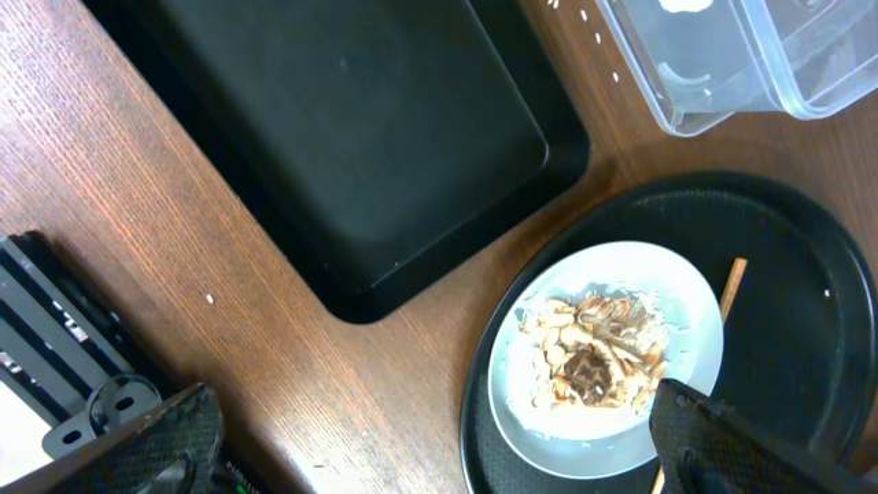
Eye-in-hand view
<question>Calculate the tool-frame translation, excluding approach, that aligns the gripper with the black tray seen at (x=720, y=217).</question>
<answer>right by 215mm, down by 56mm</answer>
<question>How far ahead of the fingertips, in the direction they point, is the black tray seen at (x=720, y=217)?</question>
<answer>246mm</answer>
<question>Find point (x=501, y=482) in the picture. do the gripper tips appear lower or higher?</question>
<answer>higher</answer>
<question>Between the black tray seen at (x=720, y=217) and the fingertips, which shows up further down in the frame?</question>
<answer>the fingertips</answer>
